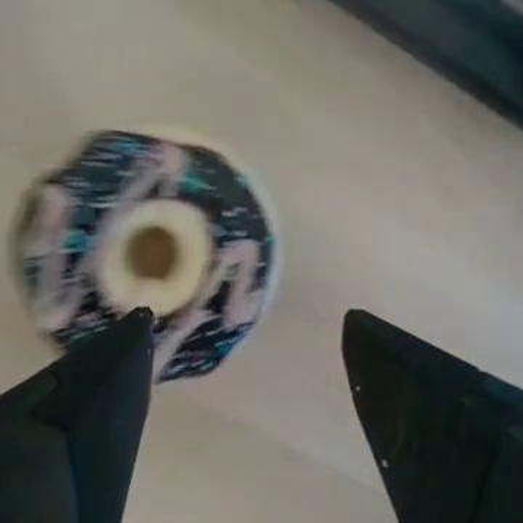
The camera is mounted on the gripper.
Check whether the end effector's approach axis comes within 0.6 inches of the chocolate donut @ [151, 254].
No
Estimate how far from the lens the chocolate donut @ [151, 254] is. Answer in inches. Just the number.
6
